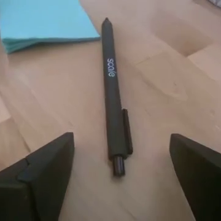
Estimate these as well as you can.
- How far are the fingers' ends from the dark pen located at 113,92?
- approx. 34 millimetres
